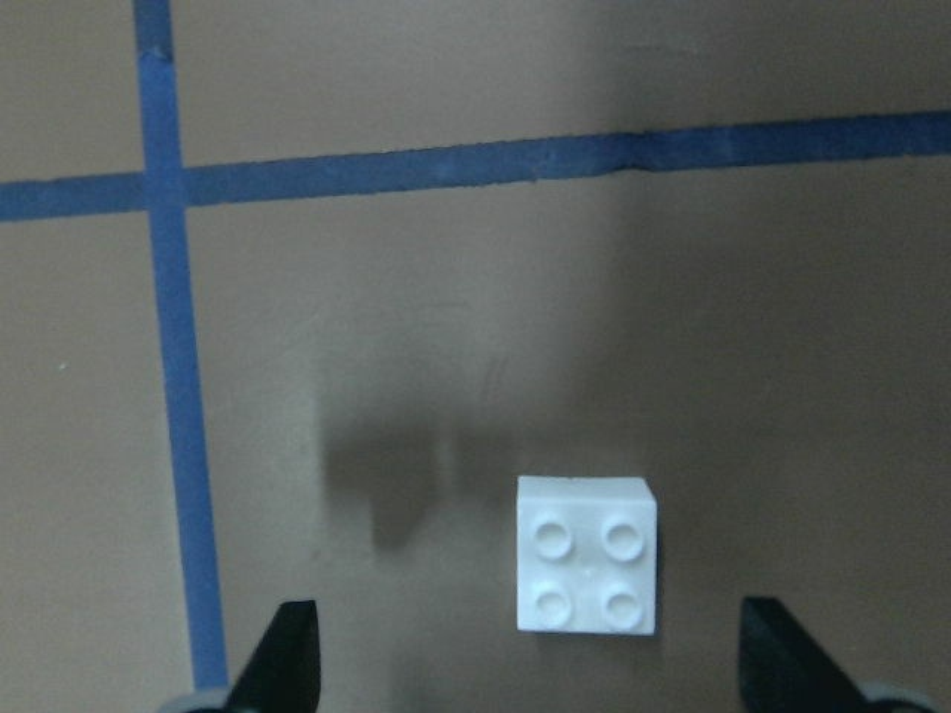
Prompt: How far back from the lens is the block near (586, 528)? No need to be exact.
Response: In camera coordinates, the block near (586, 528) has a depth of 16 cm.

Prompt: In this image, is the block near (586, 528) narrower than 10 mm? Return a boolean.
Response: False

